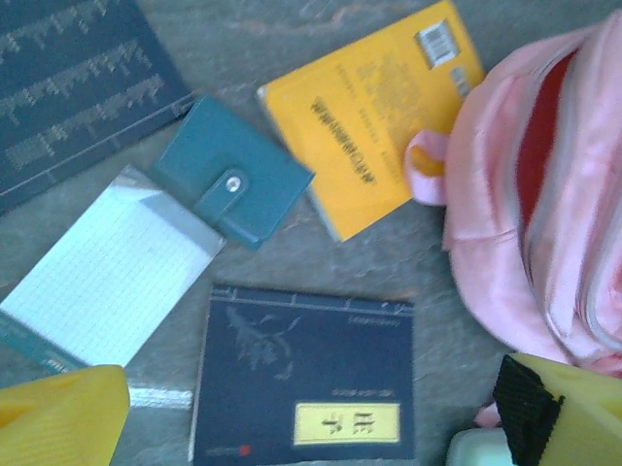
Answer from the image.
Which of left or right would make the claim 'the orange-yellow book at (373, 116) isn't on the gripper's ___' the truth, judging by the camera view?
left
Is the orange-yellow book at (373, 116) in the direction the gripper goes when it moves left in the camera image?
no
